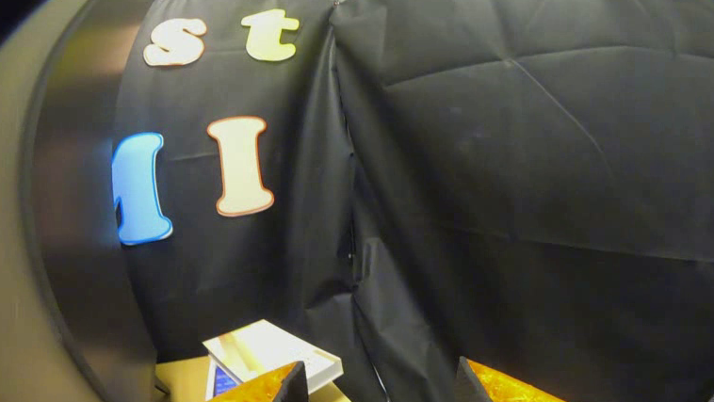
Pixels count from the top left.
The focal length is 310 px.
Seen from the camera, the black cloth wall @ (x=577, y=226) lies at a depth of 39.8 cm.
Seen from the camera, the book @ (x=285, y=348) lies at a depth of 52.5 cm.
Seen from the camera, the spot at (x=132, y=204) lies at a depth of 58.4 cm.
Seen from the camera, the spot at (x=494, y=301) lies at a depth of 55.2 cm.
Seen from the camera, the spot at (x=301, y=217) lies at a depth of 92.9 cm.
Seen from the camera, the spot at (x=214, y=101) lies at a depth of 76.7 cm.
